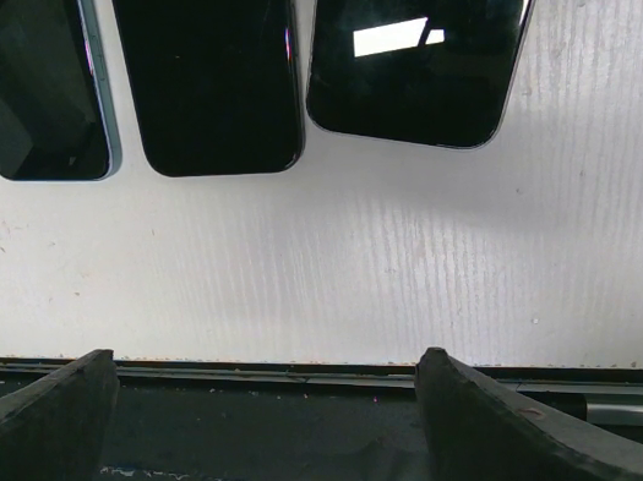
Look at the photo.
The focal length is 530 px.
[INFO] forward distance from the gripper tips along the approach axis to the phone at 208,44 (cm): 12.2
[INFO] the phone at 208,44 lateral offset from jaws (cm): left 2.3
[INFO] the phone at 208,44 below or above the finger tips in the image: above
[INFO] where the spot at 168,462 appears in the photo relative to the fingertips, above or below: below
